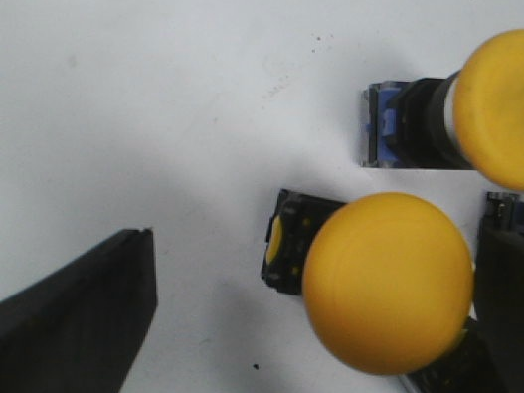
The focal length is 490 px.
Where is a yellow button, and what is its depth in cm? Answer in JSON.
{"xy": [388, 276], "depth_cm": 10.4}
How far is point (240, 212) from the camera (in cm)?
17.1
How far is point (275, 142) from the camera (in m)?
0.175
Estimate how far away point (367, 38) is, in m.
0.186
